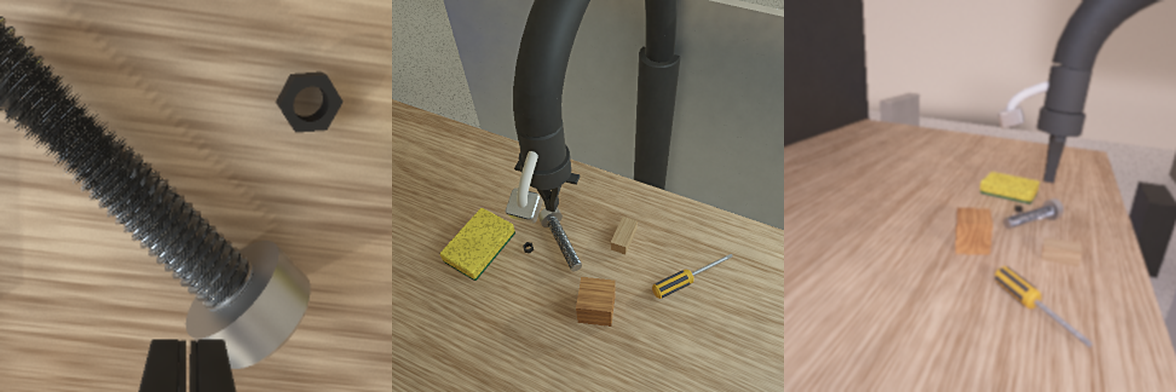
What's the range from the camera to the bolt seen at column 137, row 198?

0.148 meters

Depth reading at the nut seen at column 321, row 112?

0.160 meters

What's the distance to the point at column 371, row 8 from the camera position?

0.155 meters

how far away is the point at column 89, row 246 from the camera in this shot

0.181 meters

Depth reading at the point at column 47, row 236?

0.179 meters

Tell me the distance from the viewpoint to the point at column 0, row 178.

0.173 meters

Between the nut seen at column 321, row 112 and the bolt seen at column 137, row 198, how far is it?

0.060 meters

